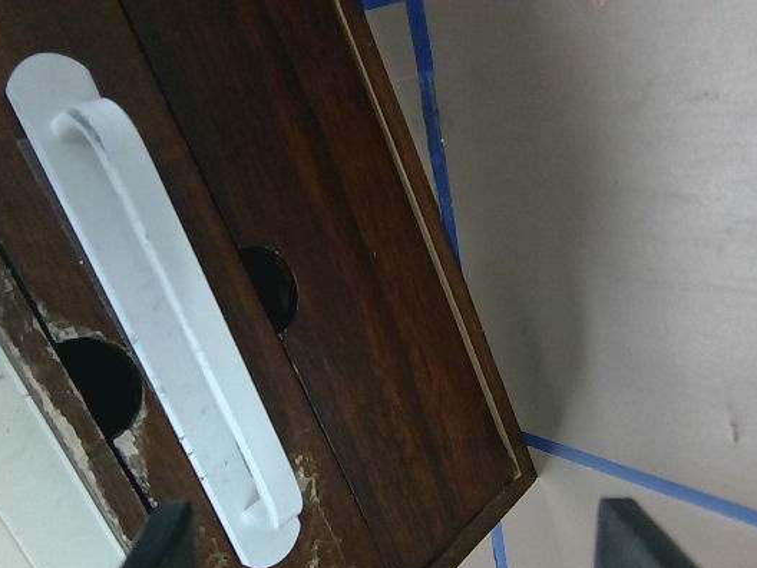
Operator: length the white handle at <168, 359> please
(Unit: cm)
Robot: around 20 centimeters
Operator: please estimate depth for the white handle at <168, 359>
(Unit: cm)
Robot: around 23 centimeters
